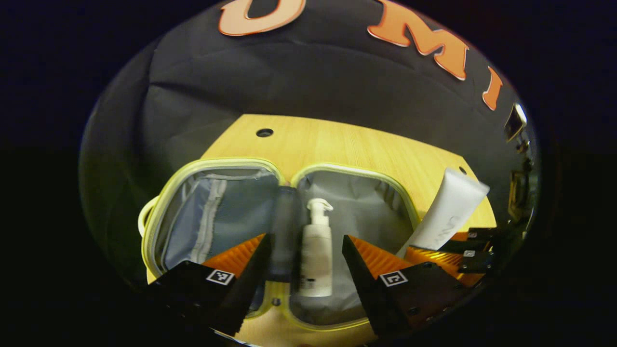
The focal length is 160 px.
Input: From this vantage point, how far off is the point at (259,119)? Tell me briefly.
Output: Seen from the camera, the point at (259,119) lies at a depth of 0.546 m.
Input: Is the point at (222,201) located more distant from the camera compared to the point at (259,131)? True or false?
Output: false
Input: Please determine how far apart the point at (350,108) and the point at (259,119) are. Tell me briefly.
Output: distance from the point at (350,108) to the point at (259,119) is roughly 0.346 m
